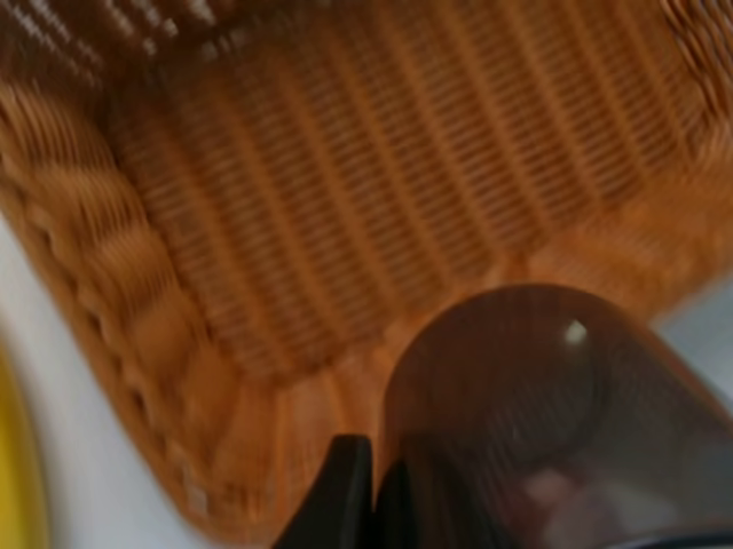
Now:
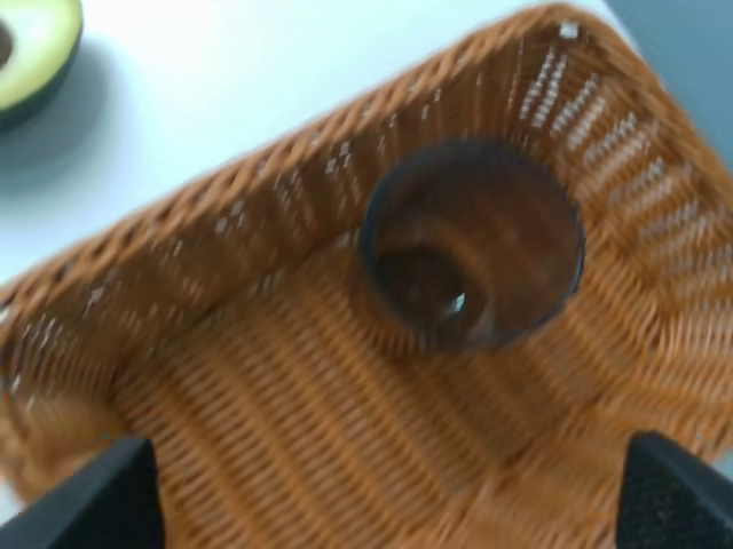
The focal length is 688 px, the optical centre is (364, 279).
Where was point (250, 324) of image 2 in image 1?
[260, 71]
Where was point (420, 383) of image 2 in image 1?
[440, 161]
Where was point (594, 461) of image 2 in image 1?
[615, 254]
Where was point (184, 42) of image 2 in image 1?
out of view
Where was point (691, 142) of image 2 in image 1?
out of view
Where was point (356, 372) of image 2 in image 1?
[372, 140]
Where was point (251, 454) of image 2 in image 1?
[252, 211]
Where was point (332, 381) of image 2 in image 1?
[345, 143]
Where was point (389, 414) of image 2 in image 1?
[403, 190]
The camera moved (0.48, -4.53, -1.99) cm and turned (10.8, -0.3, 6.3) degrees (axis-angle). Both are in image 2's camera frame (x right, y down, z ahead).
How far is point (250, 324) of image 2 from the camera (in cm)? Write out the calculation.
Same point in image 1: (260, 71)
Lens distortion: small
Without the rotation = (260, 71) rotated by (-10.8, 0.3, -6.3) degrees = (253, 218)
Parallax in y = 218 - 324 = -106 px
Pixels from centre = 218 - 279 = -61 px
Depth = (focal length * move down - pixels from centre * move ahead) / parallax = (688 * (-4.53) - (-61) * (-1.99)) / (-106) = (-3116.64 - 121.39) / (-106) = -3238.03 / (-106) = 30.5 cm
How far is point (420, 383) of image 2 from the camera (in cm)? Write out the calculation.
Same point in image 1: (440, 161)
Lens distortion: small
Without the rotation = (440, 161) rotated by (-10.8, 0.3, -6.3) degrees = (436, 284)
Parallax in y = 284 - 383 = -99 px
Pixels from centre = 284 - 279 = 5 px
Depth = (focal length * move down - pixels from centre * move ahead) / parallax = (688 * (-4.53) - 5 * (-1.99)) / (-99) = (-3116.64 - (-9.95)) / (-99) = -3106.69 / (-99) = 31.4 cm
